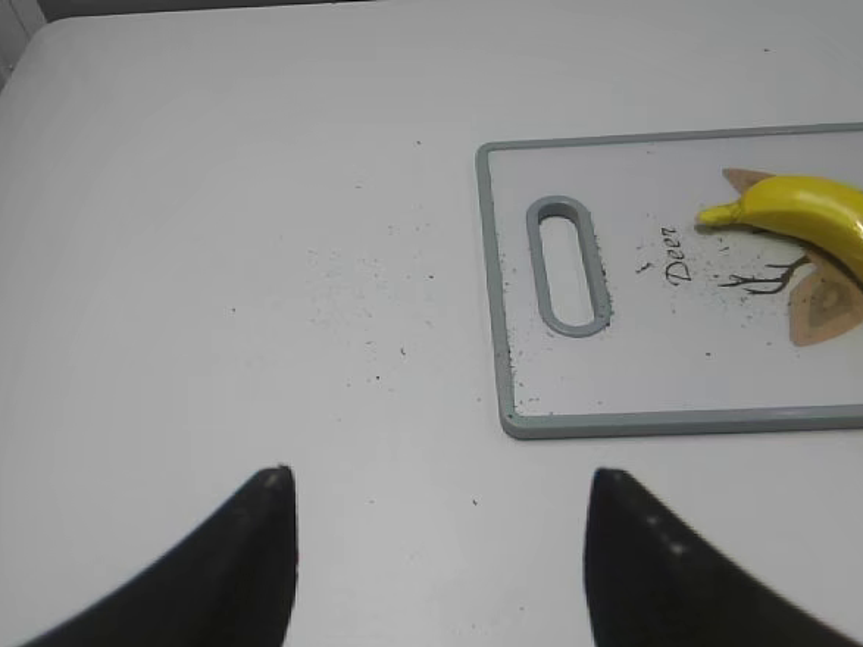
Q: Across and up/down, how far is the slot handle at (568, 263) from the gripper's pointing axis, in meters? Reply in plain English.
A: The in-plane displacement from the gripper axis to the slot handle at (568, 263) amounts to 0.080m to the right and 0.041m down.
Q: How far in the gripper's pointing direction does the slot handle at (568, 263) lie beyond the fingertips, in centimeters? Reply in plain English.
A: Projected onto the approach axis, the distance from the fingertips to the slot handle at (568, 263) comes to 31.5cm.
